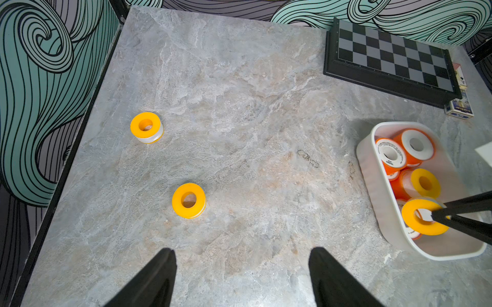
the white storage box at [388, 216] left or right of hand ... Right
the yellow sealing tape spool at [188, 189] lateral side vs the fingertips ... Left
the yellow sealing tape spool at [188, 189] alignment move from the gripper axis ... 0.104 m left and 0.114 m down
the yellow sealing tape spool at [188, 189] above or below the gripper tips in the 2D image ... Above
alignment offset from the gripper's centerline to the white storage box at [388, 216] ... 0.275 m right and 0.154 m down
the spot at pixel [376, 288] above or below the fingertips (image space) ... Below
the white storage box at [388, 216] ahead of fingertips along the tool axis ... 0.177 m
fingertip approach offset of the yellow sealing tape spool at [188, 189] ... 0.204 m
